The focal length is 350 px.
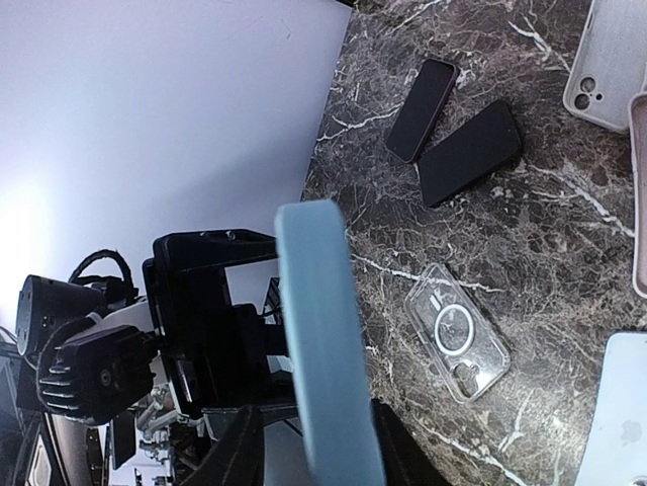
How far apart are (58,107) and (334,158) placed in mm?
590

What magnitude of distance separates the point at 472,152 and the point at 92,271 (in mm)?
762

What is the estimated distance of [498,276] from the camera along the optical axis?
30.0 cm

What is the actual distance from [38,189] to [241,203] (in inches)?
18.38

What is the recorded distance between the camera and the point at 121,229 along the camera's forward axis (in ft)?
2.23

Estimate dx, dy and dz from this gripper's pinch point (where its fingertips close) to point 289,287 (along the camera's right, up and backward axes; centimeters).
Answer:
(-0.4, 4.5, 3.5)

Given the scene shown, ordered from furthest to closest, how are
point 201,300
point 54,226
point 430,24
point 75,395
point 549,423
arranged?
1. point 54,226
2. point 430,24
3. point 549,423
4. point 201,300
5. point 75,395

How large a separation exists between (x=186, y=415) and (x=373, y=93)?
541 mm

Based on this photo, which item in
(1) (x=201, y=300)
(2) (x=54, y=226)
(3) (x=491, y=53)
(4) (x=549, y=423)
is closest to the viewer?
(1) (x=201, y=300)

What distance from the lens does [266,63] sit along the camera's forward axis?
0.69 meters

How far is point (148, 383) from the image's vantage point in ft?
0.48

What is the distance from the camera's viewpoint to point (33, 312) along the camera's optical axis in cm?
16.1

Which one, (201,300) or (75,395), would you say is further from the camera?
(201,300)

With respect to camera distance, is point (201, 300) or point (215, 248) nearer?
point (215, 248)

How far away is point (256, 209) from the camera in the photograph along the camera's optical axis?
30.86 inches

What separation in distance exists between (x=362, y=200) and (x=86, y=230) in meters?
0.58

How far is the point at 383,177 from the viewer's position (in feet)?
1.62

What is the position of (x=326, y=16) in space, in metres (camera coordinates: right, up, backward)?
(0.028, 0.535, -0.699)

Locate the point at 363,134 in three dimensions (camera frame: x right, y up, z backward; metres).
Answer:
(0.084, 0.185, -0.562)

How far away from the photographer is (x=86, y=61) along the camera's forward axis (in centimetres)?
54.0

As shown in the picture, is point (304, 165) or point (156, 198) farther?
point (304, 165)

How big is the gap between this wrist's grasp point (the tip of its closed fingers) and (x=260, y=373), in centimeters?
13.2

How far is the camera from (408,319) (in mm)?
405

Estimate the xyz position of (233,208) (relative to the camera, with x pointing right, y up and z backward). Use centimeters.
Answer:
(-18.2, 8.0, -76.3)

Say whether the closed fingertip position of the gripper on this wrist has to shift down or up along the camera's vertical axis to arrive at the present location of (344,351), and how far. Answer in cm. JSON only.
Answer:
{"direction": "up", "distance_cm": 3.4}

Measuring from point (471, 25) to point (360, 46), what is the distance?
0.30 m

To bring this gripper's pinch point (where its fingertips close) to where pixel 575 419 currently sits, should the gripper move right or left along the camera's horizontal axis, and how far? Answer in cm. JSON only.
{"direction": "right", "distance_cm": 21.0}
